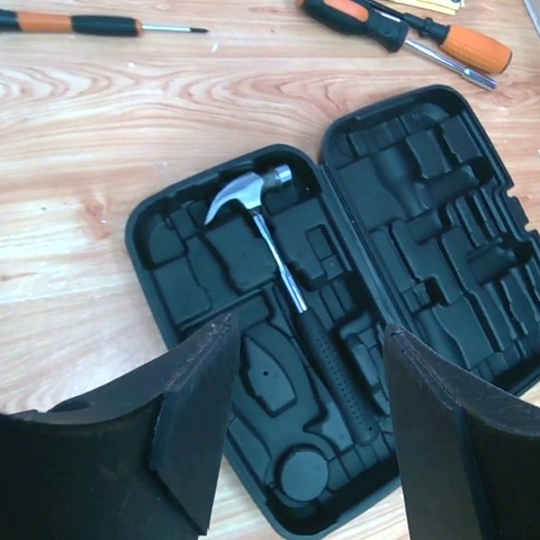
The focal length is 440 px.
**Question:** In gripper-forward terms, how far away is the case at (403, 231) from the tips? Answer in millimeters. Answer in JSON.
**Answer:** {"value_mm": 165}

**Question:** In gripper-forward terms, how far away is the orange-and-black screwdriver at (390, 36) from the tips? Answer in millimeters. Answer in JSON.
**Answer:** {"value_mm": 310}

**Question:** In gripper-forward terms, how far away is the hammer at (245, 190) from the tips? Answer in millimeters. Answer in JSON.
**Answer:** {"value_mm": 159}

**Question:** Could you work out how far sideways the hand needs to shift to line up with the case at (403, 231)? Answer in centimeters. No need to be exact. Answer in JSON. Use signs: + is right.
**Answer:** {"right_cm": 7}

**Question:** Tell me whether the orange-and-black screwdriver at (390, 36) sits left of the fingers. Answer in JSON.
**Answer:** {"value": false}

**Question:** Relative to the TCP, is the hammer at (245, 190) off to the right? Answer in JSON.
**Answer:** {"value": false}

